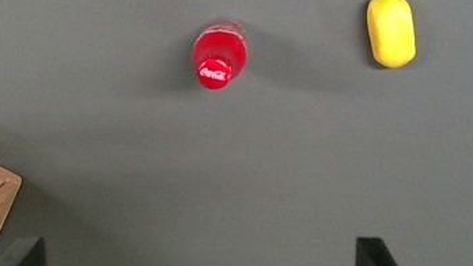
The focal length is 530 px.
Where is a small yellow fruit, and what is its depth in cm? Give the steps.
Pixel: (389, 12)
Endpoints: (368, 33), (414, 26)
Size in pixels = √((414 − 368)² + (33 − 26)²) = 47 px
Real size ≈ 4.8 cm
Depth = focal length × real size / size in pixels = 530 × 4.8 / 47 = 54.1 cm
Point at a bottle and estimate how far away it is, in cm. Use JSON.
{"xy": [219, 53], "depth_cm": 47.2}
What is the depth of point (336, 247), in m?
0.66
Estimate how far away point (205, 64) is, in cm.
45.7
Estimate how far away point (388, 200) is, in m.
0.65
